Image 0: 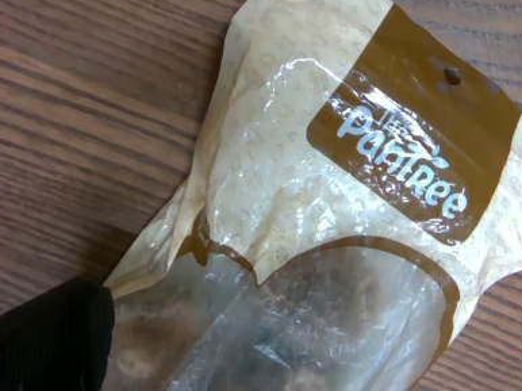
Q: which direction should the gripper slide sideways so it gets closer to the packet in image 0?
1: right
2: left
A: 1
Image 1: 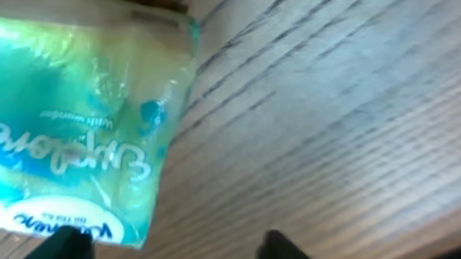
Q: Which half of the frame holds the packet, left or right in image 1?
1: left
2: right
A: 1
